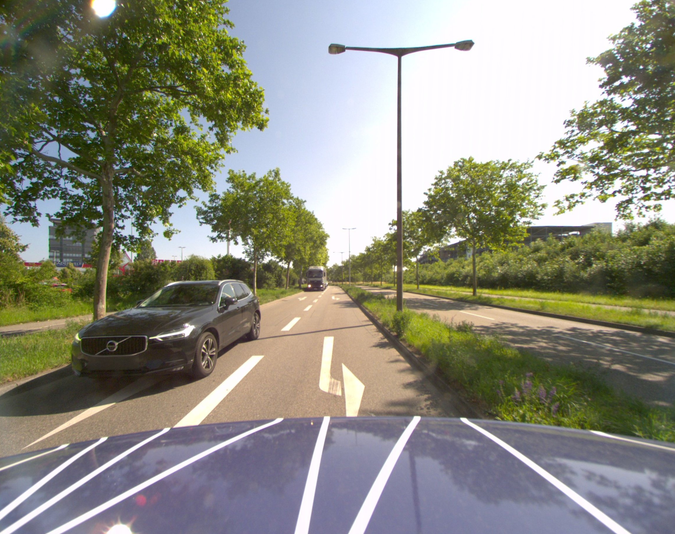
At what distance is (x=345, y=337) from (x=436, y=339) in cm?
272

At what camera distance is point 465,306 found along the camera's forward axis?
1765 cm

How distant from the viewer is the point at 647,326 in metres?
8.89

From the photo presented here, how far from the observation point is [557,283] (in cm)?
2715

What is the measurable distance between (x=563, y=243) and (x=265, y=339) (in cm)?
3998

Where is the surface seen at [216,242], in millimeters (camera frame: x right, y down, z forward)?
(-9374, -1818, 20274)

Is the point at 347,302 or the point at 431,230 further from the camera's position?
the point at 431,230

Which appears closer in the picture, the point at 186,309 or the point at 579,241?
the point at 186,309

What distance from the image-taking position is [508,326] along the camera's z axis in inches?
401

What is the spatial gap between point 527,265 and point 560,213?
1050 inches

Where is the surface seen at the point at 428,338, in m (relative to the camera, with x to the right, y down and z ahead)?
(2.09, 1.68, 6.25)

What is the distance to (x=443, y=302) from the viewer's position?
2053 centimetres

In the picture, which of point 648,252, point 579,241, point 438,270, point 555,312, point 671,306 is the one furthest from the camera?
point 438,270

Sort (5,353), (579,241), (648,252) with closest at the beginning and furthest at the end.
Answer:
(5,353) → (648,252) → (579,241)

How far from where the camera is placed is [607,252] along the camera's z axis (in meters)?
25.3

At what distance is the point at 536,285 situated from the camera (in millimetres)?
30659

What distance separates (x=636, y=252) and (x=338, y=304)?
21.7 meters

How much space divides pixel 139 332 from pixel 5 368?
278 cm

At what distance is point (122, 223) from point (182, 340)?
8.00 metres

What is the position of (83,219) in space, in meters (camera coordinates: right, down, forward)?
(-9.58, -1.74, 9.76)

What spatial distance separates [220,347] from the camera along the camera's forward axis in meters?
4.89

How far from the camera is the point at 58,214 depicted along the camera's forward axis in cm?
868

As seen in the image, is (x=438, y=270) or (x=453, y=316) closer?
(x=453, y=316)
